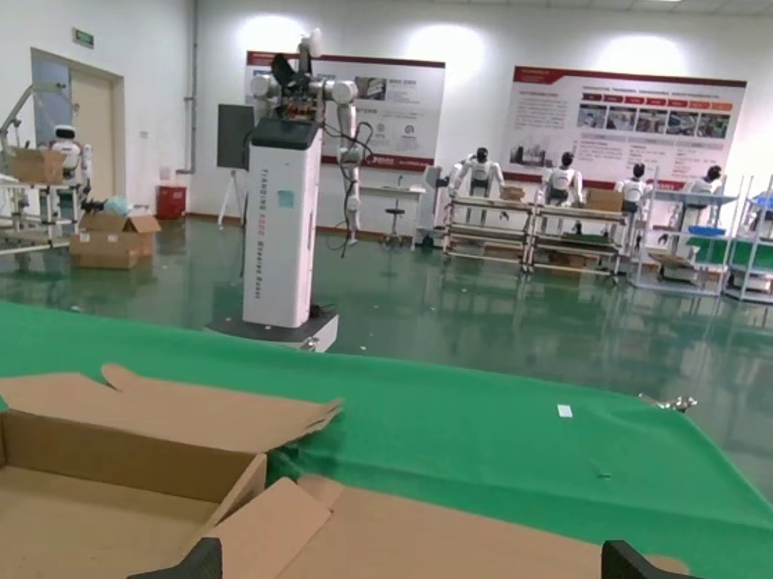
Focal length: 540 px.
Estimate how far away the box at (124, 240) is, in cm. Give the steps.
True size: about 70.9 cm
Opposite edges: (71, 239), (154, 242)
Size in pixels = sqrt((154 - 71)^2 + (242 - 239)^2) = 83 px
Distance = focal length * true size / size in pixels = 540 * 70.9 / 83 = 461.3 cm
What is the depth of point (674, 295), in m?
5.44
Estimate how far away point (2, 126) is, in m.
4.91
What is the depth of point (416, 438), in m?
0.60
